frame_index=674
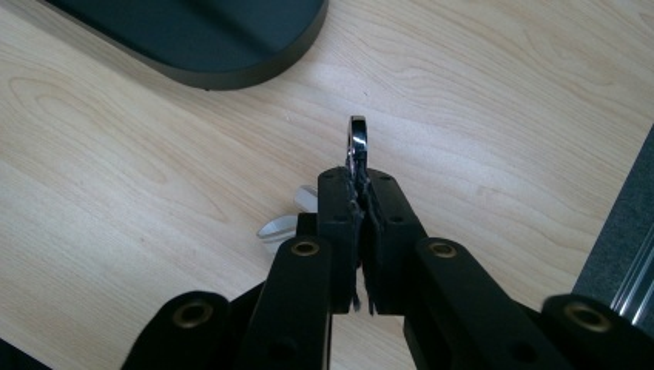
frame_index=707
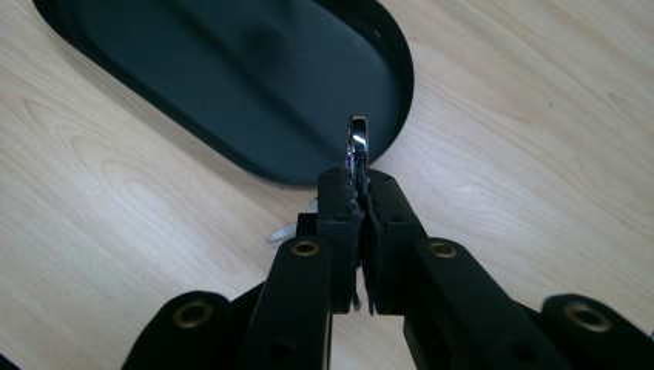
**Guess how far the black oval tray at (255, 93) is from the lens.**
about 25.3cm

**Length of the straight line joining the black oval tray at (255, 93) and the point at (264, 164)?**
about 5.5cm

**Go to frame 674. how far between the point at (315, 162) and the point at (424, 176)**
about 7.6cm

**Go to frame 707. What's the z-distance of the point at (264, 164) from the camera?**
about 24.7cm

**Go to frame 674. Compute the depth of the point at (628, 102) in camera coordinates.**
about 24.6cm

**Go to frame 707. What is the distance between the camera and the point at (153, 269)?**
about 23.5cm

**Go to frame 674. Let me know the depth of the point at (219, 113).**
about 22.9cm

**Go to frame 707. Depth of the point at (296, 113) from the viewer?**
about 25.2cm

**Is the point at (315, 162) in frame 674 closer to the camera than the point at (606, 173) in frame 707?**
yep

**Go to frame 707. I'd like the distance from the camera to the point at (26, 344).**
about 22.4cm

